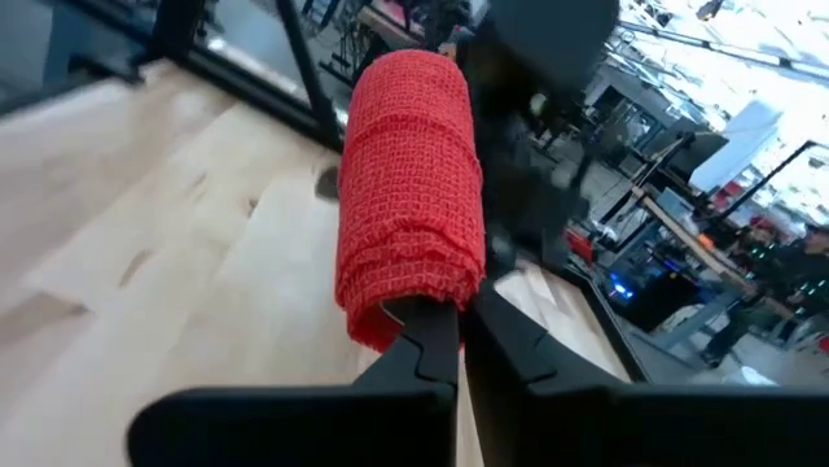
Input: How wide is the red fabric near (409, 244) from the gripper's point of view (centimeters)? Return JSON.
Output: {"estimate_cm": 3.8}
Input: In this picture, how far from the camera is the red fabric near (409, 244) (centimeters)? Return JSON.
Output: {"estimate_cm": 10.0}
